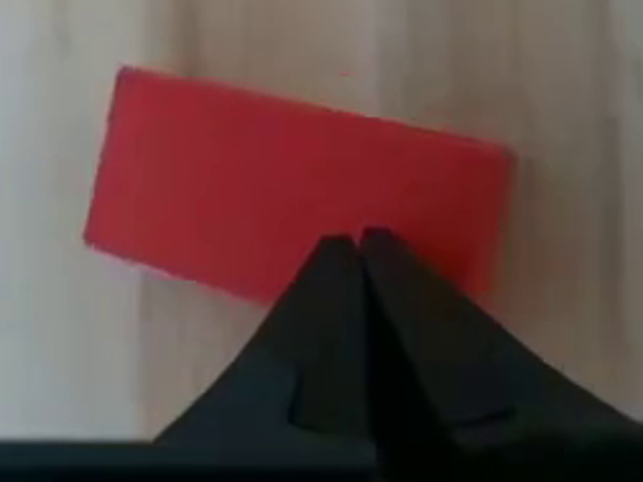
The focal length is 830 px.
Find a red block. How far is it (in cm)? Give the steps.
Location: (297, 189)
Opposite edges: (98, 163), (500, 247)
Span in the image = sqrt((500 - 98)**2 + (247 - 163)**2) = 411 px
True span ~ 5.9 cm
Depth = focal length * true span / span in the image = 830 * 5.9 / 411 = 11.9 cm
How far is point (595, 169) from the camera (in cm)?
11.3
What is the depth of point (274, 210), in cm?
11.4
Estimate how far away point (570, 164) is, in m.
0.114
